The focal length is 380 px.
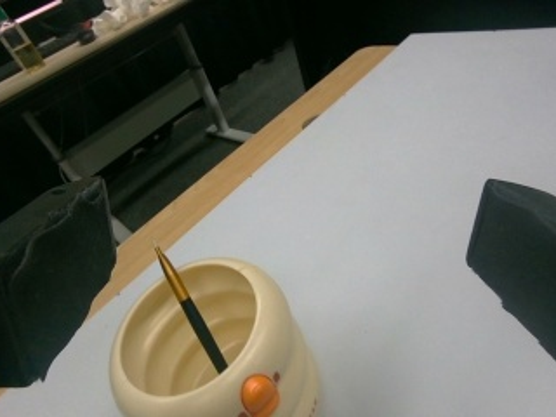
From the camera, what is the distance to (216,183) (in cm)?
51.2

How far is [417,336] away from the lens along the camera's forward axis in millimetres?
258

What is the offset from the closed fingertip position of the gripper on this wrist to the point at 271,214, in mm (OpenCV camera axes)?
(-12, 4, 286)

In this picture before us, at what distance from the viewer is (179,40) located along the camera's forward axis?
1716mm

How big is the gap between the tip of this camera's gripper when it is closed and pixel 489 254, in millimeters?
50

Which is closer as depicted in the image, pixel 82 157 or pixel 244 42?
pixel 82 157

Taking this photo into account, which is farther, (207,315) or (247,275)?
(207,315)

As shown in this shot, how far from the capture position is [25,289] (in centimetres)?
6.2

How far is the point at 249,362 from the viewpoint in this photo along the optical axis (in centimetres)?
17.2

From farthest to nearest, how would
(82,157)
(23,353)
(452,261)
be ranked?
(82,157) > (452,261) > (23,353)

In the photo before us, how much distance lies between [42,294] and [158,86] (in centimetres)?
192.3

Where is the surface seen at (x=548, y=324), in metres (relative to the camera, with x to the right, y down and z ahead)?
(0.051, 0.022, 0.073)

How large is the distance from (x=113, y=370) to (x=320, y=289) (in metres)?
0.170

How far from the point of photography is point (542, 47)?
48.8 centimetres

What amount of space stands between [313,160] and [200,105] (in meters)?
2.138

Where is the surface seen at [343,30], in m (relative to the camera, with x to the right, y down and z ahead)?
(0.235, -0.648, 1.375)

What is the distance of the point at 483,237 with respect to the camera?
0.087 metres

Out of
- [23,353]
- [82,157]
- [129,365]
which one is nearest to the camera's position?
[23,353]

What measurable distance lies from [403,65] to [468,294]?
410 millimetres

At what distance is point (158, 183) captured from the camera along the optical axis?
1.899m

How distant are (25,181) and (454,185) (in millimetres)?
1605

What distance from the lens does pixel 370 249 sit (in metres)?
0.325

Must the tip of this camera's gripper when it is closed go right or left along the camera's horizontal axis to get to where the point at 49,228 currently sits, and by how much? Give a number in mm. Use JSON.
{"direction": "left", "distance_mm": 48}

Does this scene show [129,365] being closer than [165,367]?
Yes

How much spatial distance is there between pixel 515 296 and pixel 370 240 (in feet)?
0.834

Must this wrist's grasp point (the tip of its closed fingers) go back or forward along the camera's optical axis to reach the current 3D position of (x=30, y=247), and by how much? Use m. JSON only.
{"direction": "back", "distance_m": 0.049}

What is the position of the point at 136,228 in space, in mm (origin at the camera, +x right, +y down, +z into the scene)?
(-631, 88, 1656)
